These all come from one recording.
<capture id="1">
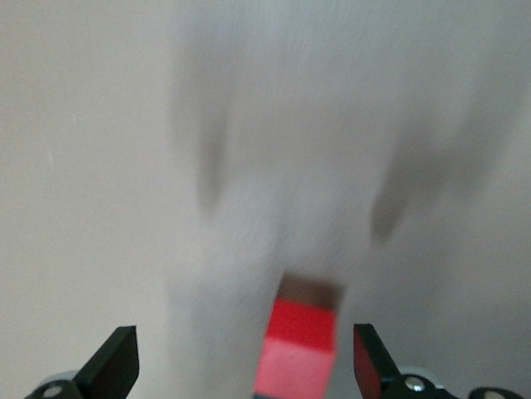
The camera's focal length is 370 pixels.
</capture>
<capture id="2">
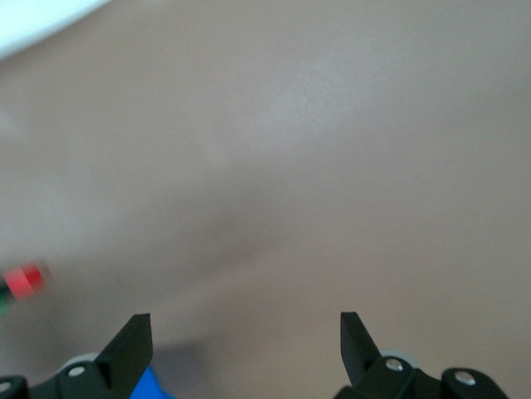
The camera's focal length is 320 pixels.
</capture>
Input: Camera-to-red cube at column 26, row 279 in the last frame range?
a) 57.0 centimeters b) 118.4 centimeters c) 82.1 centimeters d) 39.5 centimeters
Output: a)
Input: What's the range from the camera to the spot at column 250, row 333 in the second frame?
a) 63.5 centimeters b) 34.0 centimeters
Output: a)
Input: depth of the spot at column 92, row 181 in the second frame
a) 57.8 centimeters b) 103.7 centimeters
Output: a)
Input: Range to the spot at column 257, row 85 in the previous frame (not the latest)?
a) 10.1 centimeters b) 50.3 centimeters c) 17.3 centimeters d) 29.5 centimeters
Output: c)
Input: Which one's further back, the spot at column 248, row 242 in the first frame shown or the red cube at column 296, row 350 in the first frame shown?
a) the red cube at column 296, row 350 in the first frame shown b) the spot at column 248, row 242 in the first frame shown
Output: b)
